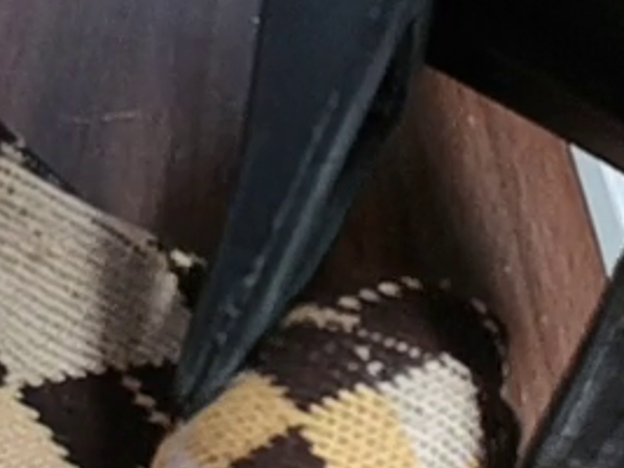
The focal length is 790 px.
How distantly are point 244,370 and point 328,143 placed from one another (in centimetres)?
3.0

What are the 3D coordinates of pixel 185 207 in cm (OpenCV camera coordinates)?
(-2.3, -0.5, 14.2)

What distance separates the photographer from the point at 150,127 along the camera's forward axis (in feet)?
0.484

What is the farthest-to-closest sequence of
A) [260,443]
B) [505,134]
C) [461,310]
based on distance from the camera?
1. [505,134]
2. [461,310]
3. [260,443]

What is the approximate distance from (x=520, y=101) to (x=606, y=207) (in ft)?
0.260

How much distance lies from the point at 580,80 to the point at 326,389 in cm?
6.9

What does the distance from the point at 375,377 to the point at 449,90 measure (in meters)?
0.117

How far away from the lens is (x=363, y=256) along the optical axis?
0.154 m

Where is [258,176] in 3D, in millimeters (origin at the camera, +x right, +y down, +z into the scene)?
(-6, -7, 92)

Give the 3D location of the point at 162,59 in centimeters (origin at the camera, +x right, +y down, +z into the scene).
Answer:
(-3.1, -3.6, 15.8)

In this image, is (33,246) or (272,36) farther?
(33,246)

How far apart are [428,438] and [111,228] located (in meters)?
0.057

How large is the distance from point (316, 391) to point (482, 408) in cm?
2.4

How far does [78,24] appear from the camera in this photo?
0.501 ft

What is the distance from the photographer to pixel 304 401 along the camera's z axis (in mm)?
90

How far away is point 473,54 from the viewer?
13.0 centimetres

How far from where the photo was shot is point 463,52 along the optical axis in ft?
0.431

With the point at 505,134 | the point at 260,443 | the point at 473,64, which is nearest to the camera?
the point at 260,443

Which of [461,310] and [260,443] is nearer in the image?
[260,443]

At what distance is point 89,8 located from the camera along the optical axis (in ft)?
0.512

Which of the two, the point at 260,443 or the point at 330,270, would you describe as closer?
the point at 260,443

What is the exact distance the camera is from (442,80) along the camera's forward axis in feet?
0.644

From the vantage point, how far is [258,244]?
9.2cm
